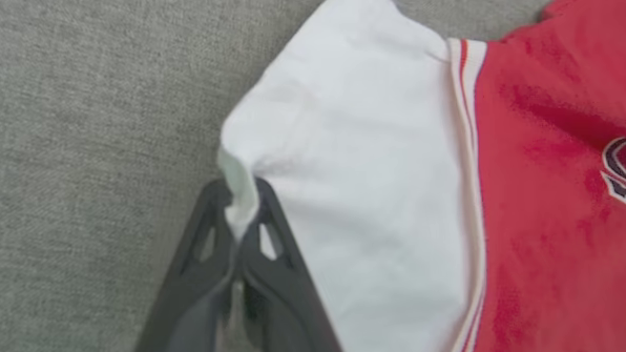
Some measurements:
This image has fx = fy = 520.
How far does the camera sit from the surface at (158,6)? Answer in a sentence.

The z-distance from the camera to the surface at (158,6) is 0.146 m.

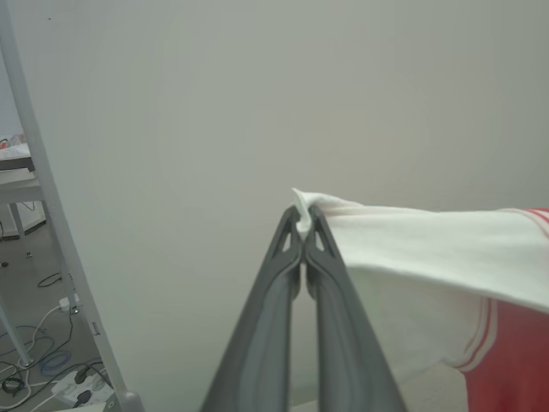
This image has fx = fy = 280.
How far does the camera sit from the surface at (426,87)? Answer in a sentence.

The z-distance from the camera to the surface at (426,87) is 0.514 m.

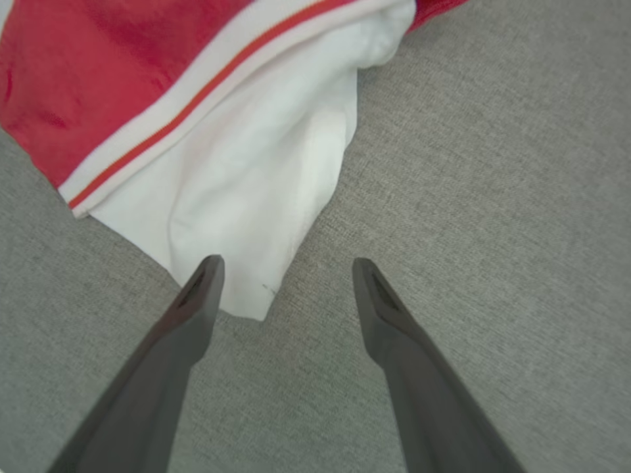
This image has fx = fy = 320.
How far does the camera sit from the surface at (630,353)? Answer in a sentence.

The z-distance from the camera to the surface at (630,353) is 0.150 m.

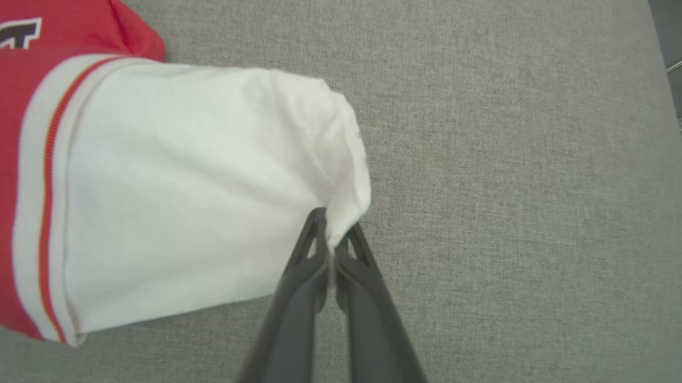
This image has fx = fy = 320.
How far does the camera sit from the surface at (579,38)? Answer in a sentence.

The z-distance from the camera to the surface at (579,38) is 0.220 m.

